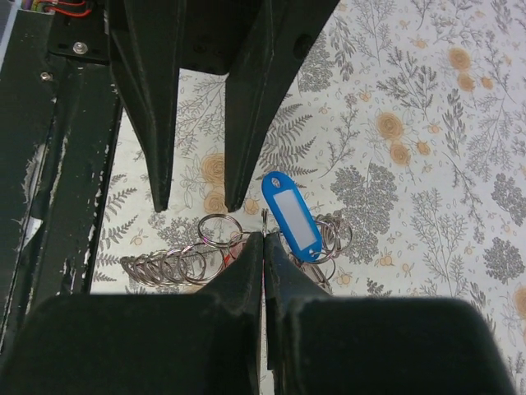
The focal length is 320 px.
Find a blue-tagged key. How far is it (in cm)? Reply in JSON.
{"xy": [282, 195], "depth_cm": 16.1}
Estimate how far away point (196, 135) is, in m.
0.374
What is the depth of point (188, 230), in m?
0.347
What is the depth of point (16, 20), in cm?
36.2
